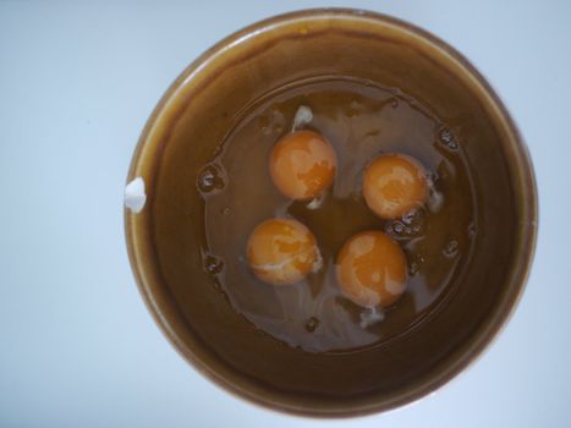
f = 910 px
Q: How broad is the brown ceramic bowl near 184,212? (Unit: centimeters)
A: 19.5 centimeters
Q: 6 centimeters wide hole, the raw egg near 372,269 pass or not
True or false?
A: True
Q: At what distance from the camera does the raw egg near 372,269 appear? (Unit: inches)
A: 18.4 inches
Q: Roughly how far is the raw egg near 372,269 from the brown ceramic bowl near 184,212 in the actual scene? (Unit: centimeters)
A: 10.1 centimeters
